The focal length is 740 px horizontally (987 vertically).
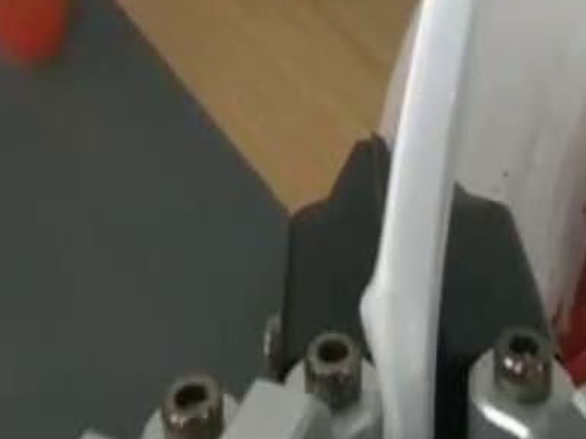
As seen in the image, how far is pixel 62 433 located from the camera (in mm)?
462

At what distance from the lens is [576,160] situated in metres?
0.179

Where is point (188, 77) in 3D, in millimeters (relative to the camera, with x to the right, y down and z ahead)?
(-83, -85, 582)

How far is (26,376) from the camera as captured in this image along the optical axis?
0.469 m

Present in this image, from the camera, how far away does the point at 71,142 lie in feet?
1.754

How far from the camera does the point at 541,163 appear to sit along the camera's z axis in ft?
0.576

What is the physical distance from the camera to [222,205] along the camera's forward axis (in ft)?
1.789

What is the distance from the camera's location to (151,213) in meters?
0.530

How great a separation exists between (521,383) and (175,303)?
0.429 meters

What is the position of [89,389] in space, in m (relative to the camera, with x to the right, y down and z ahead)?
(-0.126, 0.079, 0.475)

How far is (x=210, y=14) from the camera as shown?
2.003 ft

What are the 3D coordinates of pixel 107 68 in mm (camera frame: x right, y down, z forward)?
(-142, -88, 566)

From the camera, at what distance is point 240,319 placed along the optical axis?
1.696 feet
